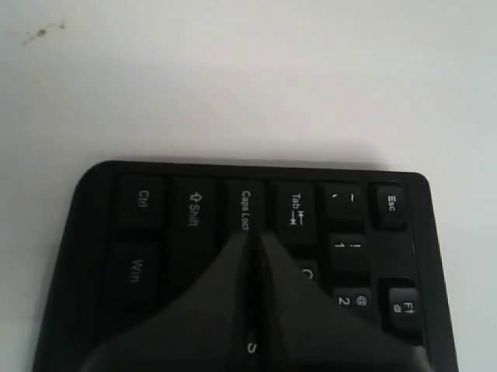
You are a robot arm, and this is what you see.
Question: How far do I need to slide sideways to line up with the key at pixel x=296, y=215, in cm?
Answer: For the key at pixel x=296, y=215: 1.7 centimeters right.

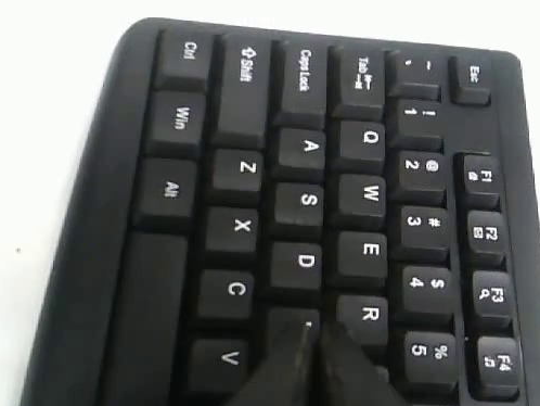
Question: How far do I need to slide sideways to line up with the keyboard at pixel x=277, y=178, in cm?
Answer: For the keyboard at pixel x=277, y=178: 1.0 centimeters left.

